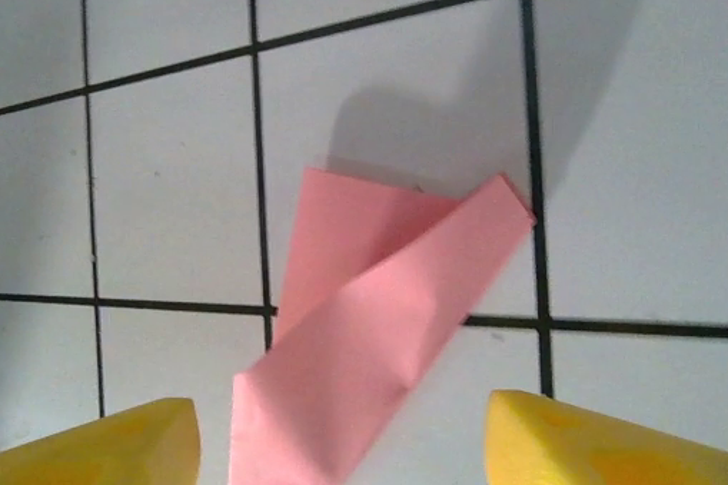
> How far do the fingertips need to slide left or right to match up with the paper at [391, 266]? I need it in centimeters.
1.7 centimeters right
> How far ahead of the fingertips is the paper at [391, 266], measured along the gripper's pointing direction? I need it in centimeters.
7.8 centimeters
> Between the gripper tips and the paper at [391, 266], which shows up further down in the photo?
the gripper tips
